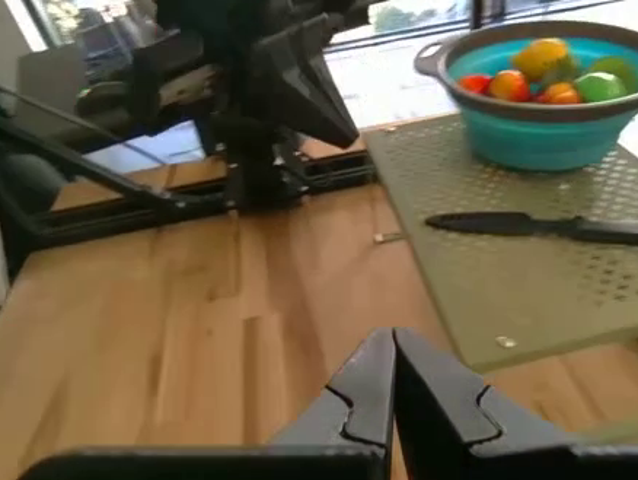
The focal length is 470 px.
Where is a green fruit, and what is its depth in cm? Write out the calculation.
Position in the image: (600, 86)
Edge pixels: (578, 90), (622, 83)
Apparent span = √((622 − 578)² + (90 − 83)²) = 45 px
True span ≈ 3.5 cm
Distance from the camera = focal length × true span ÷ apparent span = 470 × 3.5 ÷ 45 = 36.6 cm
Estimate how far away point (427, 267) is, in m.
0.353
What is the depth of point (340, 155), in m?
0.757
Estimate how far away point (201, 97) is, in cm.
29.1
